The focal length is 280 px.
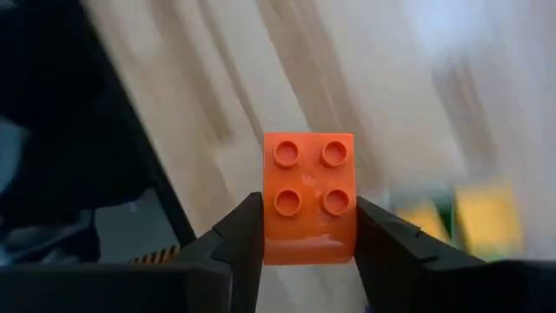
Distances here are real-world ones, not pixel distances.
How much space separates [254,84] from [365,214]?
0.532 ft

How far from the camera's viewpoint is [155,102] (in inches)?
10.05

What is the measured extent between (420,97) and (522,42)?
0.063 meters

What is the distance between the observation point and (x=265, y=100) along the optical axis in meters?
0.225

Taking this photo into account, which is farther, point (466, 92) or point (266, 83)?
point (266, 83)

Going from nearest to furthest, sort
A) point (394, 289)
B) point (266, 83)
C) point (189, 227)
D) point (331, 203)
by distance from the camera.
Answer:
point (394, 289)
point (331, 203)
point (266, 83)
point (189, 227)

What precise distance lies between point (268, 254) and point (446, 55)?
0.175 m

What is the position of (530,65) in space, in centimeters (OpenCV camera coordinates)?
(15.2, -5.7, 17.1)

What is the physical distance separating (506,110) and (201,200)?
0.790 ft

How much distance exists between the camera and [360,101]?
204 mm

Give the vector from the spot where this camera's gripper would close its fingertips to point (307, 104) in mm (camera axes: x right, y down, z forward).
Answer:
(10, -60, 106)

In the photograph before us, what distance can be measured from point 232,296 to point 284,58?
0.604 feet

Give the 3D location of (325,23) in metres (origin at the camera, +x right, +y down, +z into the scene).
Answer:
(0.031, -0.097, 0.201)

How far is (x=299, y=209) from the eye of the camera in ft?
0.300

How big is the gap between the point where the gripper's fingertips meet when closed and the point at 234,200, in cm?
15.1

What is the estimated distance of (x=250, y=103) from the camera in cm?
22.9

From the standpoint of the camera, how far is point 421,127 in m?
0.195

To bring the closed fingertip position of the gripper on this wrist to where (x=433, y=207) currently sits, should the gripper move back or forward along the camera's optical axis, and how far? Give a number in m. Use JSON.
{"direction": "forward", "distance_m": 0.083}

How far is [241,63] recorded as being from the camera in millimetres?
225

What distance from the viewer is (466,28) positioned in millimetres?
177

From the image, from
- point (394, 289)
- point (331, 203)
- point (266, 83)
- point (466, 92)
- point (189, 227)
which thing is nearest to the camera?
point (394, 289)

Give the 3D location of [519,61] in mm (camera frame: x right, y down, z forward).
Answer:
(146, -60, 172)

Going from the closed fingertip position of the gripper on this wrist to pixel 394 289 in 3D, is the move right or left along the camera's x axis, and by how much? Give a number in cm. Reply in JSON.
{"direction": "right", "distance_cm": 1.9}

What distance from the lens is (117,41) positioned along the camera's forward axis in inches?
10.05

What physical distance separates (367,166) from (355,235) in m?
0.121

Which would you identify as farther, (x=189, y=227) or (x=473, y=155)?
(x=189, y=227)
